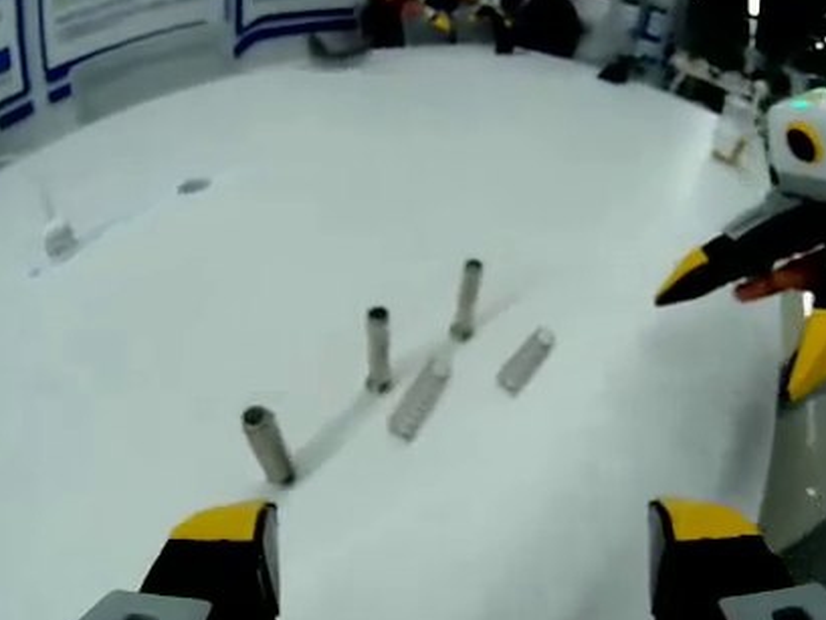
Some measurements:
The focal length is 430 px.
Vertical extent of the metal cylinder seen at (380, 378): 2.2 in
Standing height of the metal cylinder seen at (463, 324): 2.2 in
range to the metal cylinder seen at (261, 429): 6.2 in
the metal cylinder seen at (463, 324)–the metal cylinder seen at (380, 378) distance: 2.7 in
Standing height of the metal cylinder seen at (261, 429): 2.2 in
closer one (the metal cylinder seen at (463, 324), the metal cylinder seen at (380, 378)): the metal cylinder seen at (380, 378)
